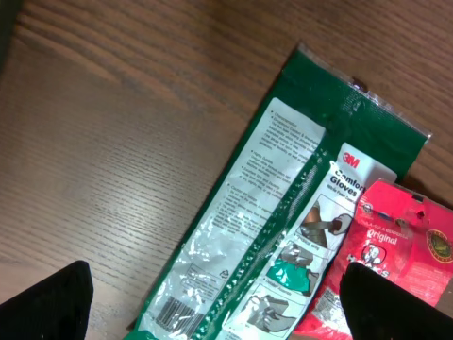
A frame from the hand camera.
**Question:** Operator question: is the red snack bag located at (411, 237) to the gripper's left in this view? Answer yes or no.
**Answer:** no

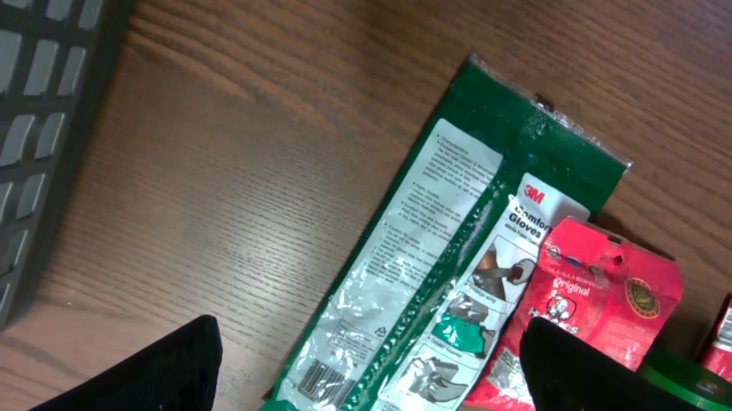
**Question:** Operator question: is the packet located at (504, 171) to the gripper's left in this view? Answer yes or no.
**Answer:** no

